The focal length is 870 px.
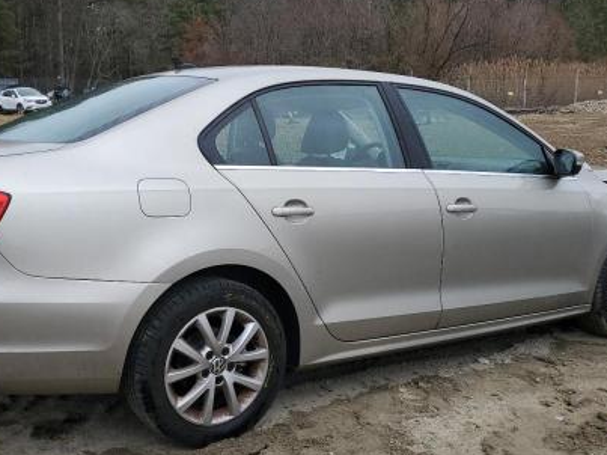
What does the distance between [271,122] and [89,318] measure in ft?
3.93

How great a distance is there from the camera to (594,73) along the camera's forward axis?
45.8 m

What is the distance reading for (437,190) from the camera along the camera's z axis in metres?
4.06

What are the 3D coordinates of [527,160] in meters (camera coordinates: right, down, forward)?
(1.17, -0.35, 4.64)

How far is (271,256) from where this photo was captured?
346 cm

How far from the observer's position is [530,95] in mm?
42570

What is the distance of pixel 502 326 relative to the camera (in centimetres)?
443

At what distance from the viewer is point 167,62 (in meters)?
68.7

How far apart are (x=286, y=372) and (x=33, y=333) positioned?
1.24 m

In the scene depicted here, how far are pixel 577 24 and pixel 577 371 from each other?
7203cm

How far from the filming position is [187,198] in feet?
10.7

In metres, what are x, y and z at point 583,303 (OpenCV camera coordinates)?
(1.54, 0.42, 4.86)

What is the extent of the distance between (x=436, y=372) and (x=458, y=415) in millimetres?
544

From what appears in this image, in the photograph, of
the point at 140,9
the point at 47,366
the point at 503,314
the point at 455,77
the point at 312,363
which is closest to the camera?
the point at 47,366

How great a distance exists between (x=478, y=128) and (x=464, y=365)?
122 cm

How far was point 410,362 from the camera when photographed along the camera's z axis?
4.55 metres

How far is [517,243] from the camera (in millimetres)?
4388

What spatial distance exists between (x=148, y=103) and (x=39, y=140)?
0.46 meters

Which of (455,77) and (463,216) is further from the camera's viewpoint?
(455,77)

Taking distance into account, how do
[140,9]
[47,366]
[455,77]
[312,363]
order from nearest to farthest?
[47,366], [312,363], [455,77], [140,9]

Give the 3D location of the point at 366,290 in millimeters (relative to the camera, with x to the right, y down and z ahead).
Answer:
(276, 274, 3814)

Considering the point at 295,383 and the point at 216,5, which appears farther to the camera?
the point at 216,5

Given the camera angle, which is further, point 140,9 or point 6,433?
point 140,9
